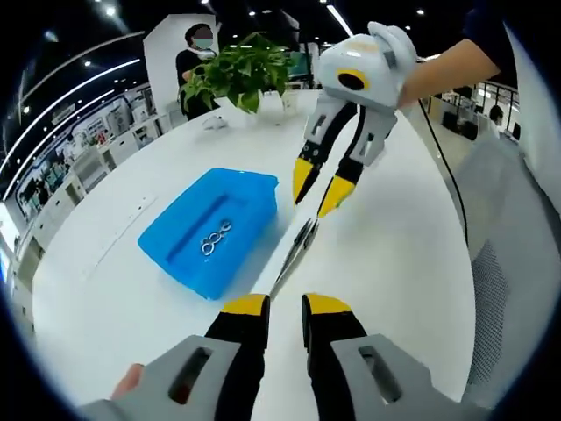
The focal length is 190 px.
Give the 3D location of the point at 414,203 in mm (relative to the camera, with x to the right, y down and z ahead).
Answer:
(210, -13, 242)

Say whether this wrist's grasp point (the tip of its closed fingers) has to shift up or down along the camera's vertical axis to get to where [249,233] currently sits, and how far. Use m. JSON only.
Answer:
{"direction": "up", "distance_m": 0.033}

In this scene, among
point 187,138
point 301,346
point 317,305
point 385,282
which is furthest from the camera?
point 187,138

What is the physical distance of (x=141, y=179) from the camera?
16.57 inches

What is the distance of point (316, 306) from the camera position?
0.087 m

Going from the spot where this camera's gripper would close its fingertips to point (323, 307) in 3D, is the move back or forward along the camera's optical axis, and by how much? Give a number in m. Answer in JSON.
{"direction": "back", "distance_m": 0.031}

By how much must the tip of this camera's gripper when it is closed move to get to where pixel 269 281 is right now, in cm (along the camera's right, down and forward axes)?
(-1.8, 1.6, 6.8)

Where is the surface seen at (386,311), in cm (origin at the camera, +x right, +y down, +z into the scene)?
(10.0, 9.8, 13.9)

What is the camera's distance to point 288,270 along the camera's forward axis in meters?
0.192

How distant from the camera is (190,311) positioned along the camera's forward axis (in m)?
0.160

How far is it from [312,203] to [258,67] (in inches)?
17.98

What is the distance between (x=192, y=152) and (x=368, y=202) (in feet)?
1.642

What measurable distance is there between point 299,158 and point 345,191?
5.9cm

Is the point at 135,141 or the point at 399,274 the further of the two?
the point at 135,141

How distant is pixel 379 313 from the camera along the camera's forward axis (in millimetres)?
140

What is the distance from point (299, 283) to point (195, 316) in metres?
0.117

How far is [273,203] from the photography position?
243 millimetres

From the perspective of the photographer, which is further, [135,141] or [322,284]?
[135,141]

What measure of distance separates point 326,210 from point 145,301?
250mm

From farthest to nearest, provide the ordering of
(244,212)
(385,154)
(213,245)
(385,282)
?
(385,154), (244,212), (213,245), (385,282)

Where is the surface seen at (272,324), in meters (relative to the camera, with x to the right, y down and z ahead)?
(-0.010, 0.106, 0.149)

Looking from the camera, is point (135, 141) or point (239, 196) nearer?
point (239, 196)

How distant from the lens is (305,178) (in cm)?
18.4

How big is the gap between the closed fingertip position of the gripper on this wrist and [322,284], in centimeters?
7.0

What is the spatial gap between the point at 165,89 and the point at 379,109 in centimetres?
314.0

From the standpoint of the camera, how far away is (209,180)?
0.887ft

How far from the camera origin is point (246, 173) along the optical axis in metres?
0.250
